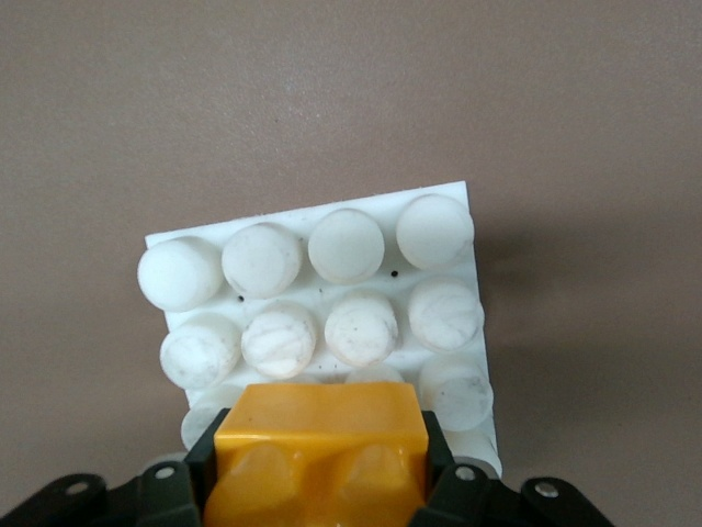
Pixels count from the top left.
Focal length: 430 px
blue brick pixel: Not in this picture
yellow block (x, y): (321,445)
